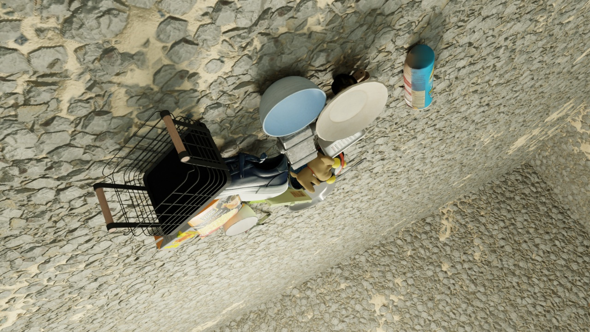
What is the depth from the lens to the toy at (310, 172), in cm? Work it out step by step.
Opposite edges: (301, 185), (332, 157)
Real size parallel to the image plane ≈ 11.4 cm
Apparent size = sqrt((332 - 301)^2 + (185 - 157)^2) = 42 px
Focal length ≈ 420 px
Depth = focal length * real size / apparent size = 420 * 11.4 / 42 = 114.0 cm
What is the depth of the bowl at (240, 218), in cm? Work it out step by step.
Opposite edges: (251, 208), (225, 234)
Real size parallel to the image plane ≈ 11.7 cm
Apparent size = sqrt((251 - 225)^2 + (234 - 208)^2) = 37 px
Depth = focal length * real size / apparent size = 420 * 11.7 / 37 = 132.8 cm
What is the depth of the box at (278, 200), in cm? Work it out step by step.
Opposite edges: (249, 203), (306, 192)
Real size parallel to the image plane ≈ 18.6 cm
Apparent size = sqrt((306 - 249)^2 + (203 - 192)^2) = 58 px
Depth = focal length * real size / apparent size = 420 * 18.6 / 58 = 134.7 cm
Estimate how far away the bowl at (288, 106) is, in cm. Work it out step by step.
Opposite edges: (259, 105), (324, 105)
Real size parallel to the image plane ≈ 14.1 cm
Apparent size = 324 - 259 = 65 px
Depth = focal length * real size / apparent size = 420 * 14.1 / 65 = 91.1 cm
